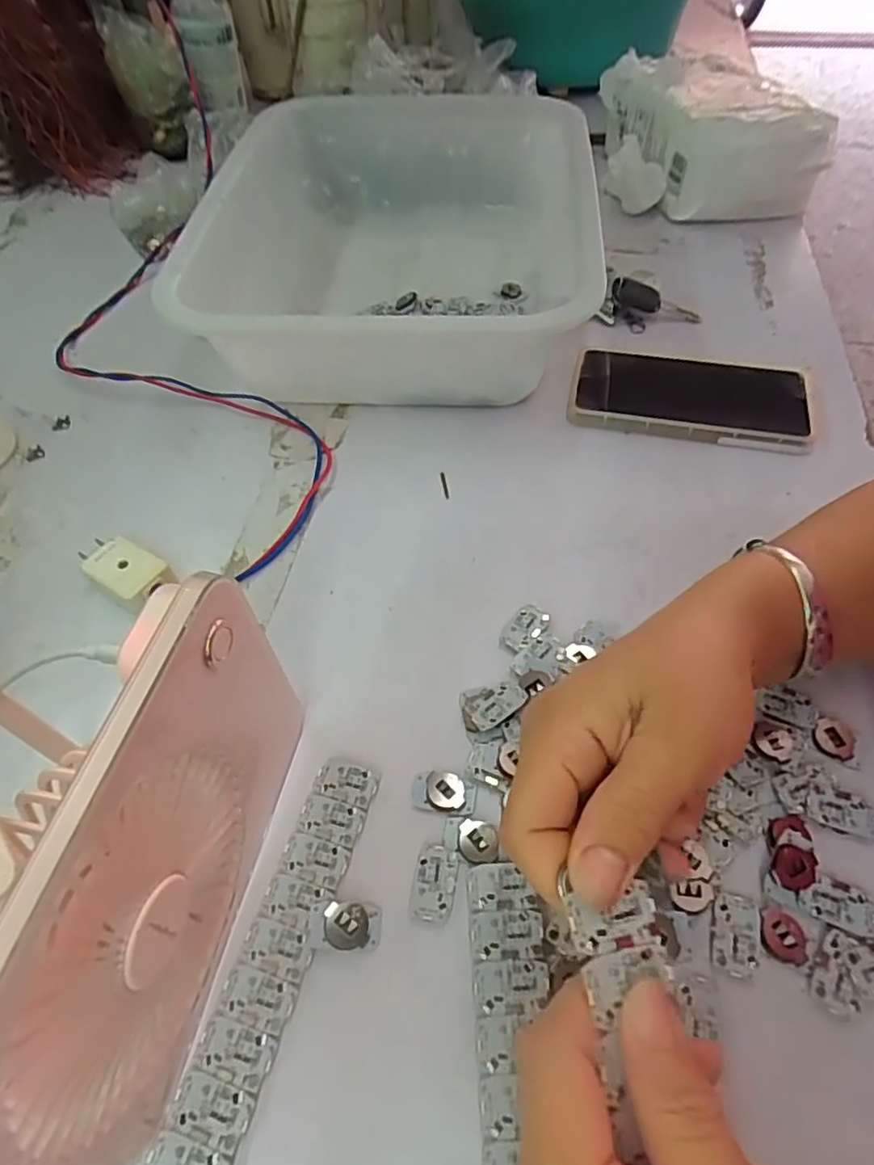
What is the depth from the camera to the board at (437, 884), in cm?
27.1
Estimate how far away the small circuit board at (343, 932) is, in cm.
26.2
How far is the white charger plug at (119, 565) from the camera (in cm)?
37.7
